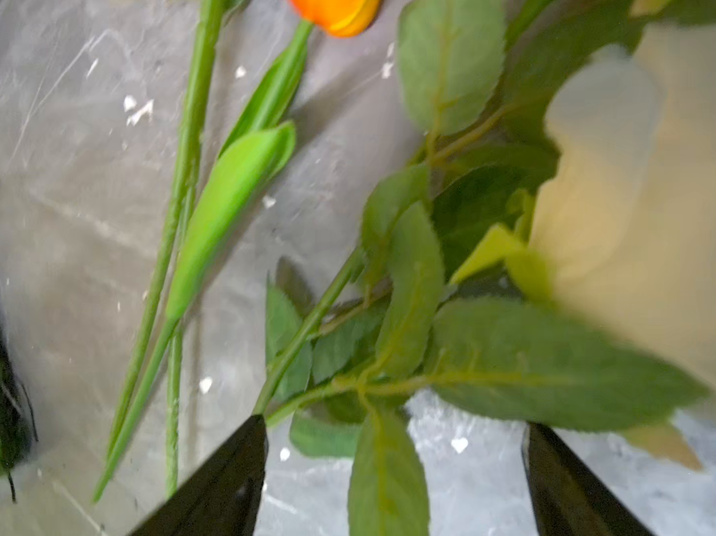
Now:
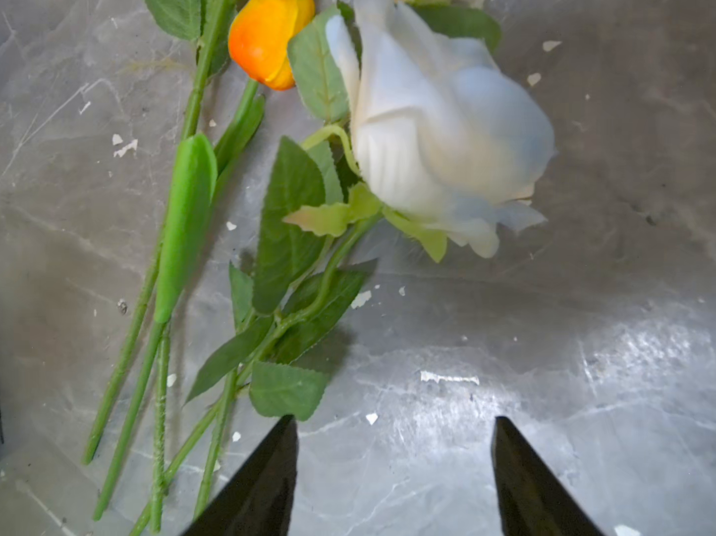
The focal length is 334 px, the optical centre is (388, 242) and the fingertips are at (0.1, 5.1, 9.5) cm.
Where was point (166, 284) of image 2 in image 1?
[195, 275]
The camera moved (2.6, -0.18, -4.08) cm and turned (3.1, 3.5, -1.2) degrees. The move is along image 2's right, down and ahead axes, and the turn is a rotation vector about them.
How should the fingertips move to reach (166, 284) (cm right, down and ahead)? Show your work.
Same point in image 1: (195, 275)
Lens distortion: small
With the camera's turn undone = (195, 275) rotated by (-3.1, -3.5, 1.2) degrees = (164, 291)
Shift in y = 291 - 284 = 7 px, too small to triangulate
Depth: about 16.9 cm
Right of the camera = (x - centre x) * depth / focal length = (166 - 388) * 16.9 / 334 = -11.2 cm
Down from the camera = (y - centre y) * depth / focal length = (284 - 242) * 16.9 / 334 = 2.1 cm
From the fingertips = (right, down, depth) - fingertips = (-11.2, 2.1, 16.9) - (0.1, 5.1, 9.5) = (-11.3, -3.0, 7.4) cm
Would closing now pinch that exact spot? no
